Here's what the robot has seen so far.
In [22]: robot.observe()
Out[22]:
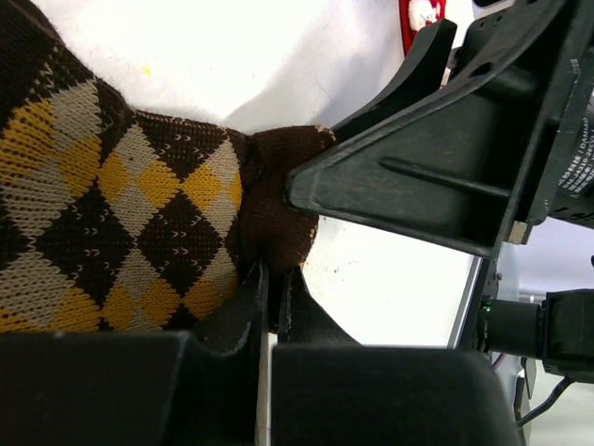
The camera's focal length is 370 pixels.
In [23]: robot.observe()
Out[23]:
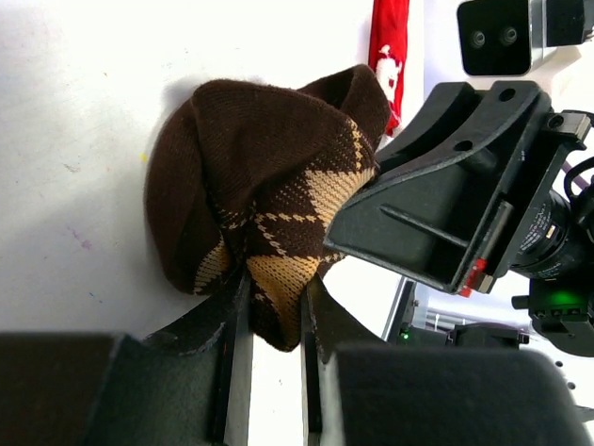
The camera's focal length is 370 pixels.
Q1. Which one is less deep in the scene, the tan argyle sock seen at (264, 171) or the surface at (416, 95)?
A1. The tan argyle sock seen at (264, 171)

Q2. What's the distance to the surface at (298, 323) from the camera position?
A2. 0.085 meters

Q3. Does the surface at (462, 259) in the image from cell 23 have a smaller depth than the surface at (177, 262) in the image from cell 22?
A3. Nope

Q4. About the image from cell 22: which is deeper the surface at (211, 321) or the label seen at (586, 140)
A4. The label seen at (586, 140)

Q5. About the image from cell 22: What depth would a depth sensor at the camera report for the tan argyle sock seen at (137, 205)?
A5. 0.102 meters

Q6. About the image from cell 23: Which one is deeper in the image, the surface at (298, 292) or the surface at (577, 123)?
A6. The surface at (577, 123)

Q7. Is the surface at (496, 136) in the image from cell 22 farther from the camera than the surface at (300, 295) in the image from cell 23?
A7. Yep

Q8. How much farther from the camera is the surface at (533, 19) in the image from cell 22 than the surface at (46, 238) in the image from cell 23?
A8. 0.034 meters

